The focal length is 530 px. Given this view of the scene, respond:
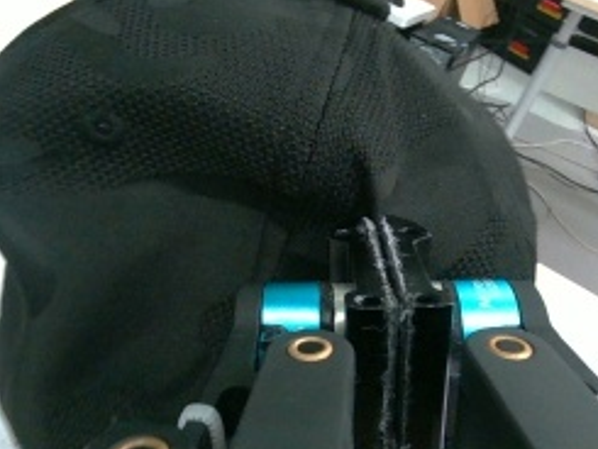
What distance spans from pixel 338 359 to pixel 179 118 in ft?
0.193

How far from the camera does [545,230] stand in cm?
151.8

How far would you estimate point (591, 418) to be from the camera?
5.6cm

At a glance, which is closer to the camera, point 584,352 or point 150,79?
point 150,79

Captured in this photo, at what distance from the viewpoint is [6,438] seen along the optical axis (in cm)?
19.8

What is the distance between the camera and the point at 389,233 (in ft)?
0.338

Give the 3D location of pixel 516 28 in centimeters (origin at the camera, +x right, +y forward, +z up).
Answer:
(101.7, 244.9, 91.8)

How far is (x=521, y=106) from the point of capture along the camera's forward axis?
1.618 m

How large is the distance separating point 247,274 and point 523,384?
2.70 inches

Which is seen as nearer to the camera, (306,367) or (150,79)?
(306,367)

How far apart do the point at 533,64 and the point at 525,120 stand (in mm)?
571

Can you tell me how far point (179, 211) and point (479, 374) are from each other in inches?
2.76

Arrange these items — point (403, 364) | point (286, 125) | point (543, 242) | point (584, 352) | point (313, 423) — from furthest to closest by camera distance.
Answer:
1. point (543, 242)
2. point (584, 352)
3. point (286, 125)
4. point (403, 364)
5. point (313, 423)

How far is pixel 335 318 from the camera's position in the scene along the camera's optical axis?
0.085m

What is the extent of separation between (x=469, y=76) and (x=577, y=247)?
0.917 meters

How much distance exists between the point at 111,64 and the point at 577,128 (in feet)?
7.718

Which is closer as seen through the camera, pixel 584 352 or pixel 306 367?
pixel 306 367

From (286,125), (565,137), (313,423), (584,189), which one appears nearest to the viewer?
(313,423)

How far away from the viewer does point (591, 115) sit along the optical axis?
214.8 cm

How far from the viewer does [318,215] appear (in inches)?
4.52

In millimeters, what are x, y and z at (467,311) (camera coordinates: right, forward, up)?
(27, 84, -14)

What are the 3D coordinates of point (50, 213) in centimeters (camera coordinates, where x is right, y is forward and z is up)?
(-5.0, 10.8, 0.2)

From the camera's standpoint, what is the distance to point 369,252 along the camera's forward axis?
0.316 ft
